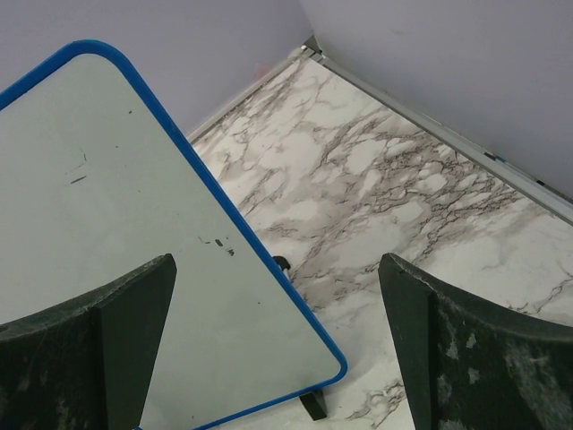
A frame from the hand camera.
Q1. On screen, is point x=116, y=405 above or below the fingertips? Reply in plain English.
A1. Point x=116, y=405 appears below the fingertips in the photo.

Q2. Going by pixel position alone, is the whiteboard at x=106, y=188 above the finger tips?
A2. Yes.

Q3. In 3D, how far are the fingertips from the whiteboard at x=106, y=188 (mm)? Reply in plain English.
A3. 120 mm in a straight line.

